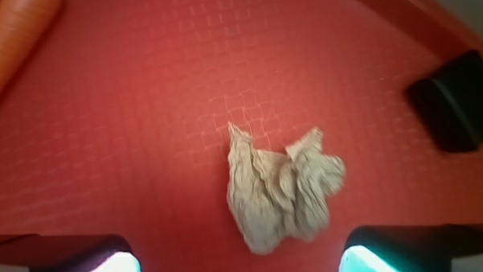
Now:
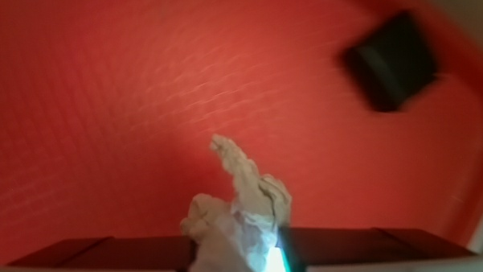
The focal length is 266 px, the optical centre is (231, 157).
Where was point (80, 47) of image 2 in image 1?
[153, 58]
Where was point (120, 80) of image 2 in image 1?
[185, 92]
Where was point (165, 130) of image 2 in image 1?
[223, 147]
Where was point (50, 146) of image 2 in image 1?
[105, 149]
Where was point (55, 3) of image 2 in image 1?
[136, 16]
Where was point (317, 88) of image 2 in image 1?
[382, 120]
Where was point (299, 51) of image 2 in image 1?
[365, 82]
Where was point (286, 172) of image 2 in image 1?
[346, 207]
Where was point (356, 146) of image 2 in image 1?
[422, 185]
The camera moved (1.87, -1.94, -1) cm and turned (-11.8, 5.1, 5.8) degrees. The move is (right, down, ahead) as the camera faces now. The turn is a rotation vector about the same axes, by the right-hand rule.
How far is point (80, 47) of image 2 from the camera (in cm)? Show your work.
Match in image 1: (153, 58)
Lens distortion: too large to triangulate
Estimated depth ≈ 14.1 cm
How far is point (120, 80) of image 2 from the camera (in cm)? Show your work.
Match in image 1: (185, 92)
Lens distortion: small
With the camera's turn undone = (185, 92) rotated by (11.8, -5.1, -5.8) degrees = (146, 35)
Parallax in y = 35 - 80 = -45 px
Pixels from centre = 35 - 157 = -122 px
Depth = (focal length * move down - pixels from centre * move ahead) / parallax = (266 * (-1.94) - (-122) * (-1)) / (-45) = (-516.04 - 122) / (-45) = -638.04 / (-45) = 14.2 cm
